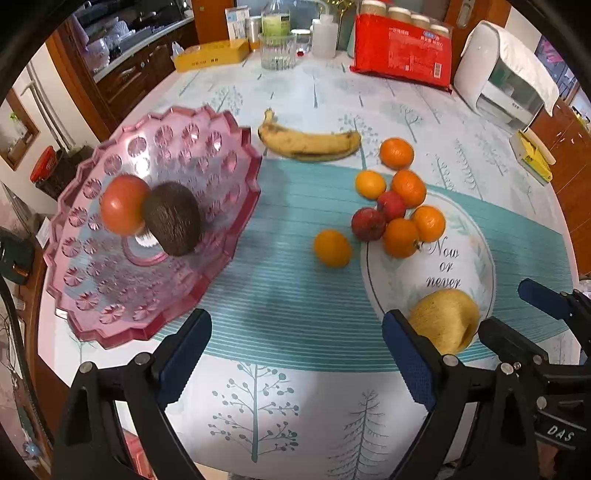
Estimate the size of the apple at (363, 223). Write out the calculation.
Actual span ≈ 3.4 cm
Edge pixels: (351, 219), (384, 230)
Apparent span = √((384 - 351)² + (230 - 219)²) = 35 px
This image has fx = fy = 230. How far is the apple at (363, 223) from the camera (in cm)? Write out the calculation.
Depth = focal length × actual span / apparent span = 230 × 3.4 / 35 = 22.3 cm
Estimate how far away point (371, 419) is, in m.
0.16
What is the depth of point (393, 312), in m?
0.10
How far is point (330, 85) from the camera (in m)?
0.35
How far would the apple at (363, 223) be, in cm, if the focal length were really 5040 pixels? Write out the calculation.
Depth = focal length × actual span / apparent span = 5040 × 3.4 / 35 = 489.6 cm
